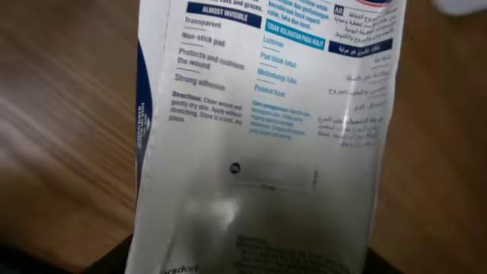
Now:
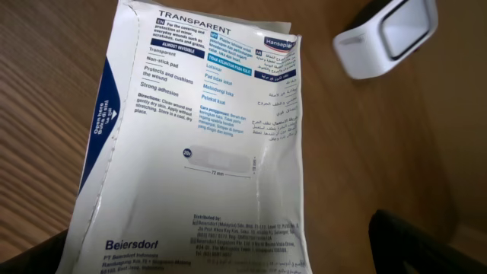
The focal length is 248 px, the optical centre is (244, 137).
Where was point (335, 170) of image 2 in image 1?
[398, 128]
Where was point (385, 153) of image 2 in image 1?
[471, 104]
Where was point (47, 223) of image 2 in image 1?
[123, 185]
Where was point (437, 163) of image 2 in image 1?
out of view
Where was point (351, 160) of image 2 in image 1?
[419, 116]
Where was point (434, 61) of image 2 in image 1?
out of view
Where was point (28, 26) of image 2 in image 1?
[83, 27]
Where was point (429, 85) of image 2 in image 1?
out of view
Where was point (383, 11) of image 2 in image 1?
out of view
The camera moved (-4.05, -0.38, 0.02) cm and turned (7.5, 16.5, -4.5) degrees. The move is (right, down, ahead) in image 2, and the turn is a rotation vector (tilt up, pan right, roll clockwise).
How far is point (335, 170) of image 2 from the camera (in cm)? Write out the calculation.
Same point in image 1: (398, 128)
Lens distortion: small
Corrected for the turn = (398, 128) rotated by (-7.5, -16.5, 4.5) degrees = (312, 168)
Parallax in x = 312 - 335 = -23 px
Pixels from centre = 312 - 244 = 68 px
Depth = (focal length * move right - pixels from centre * move ahead) / parallax = (248 * (-4.05) - 68 * 0.02) / (-23) = (-1004.4 - 1.36) / (-23) = -1005.76 / (-23) = 43.7 cm
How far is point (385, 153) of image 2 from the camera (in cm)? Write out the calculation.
Same point in image 1: (471, 104)
Lens distortion: small
Corrected for the turn = (471, 104) rotated by (-7.5, -16.5, 4.5) degrees = (365, 152)
Parallax in x = 365 - 385 = -20 px
Pixels from centre = 365 - 244 = 121 px
Depth = (focal length * move right - pixels from centre * move ahead) / parallax = (248 * (-4.05) - 121 * 0.02) / (-20) = (-1004.4 - 2.42) / (-20) = -1006.82 / (-20) = 50.3 cm
